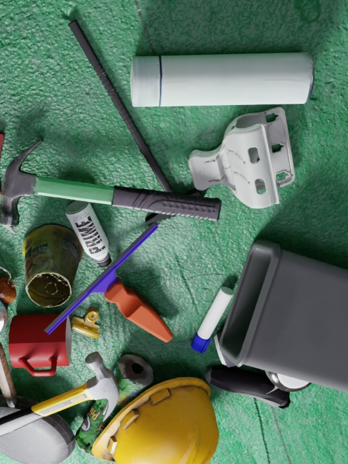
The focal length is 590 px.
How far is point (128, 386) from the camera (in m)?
1.071
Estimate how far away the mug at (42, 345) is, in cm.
100.7
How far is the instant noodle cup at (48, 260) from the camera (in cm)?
92.3
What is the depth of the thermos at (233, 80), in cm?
77.4
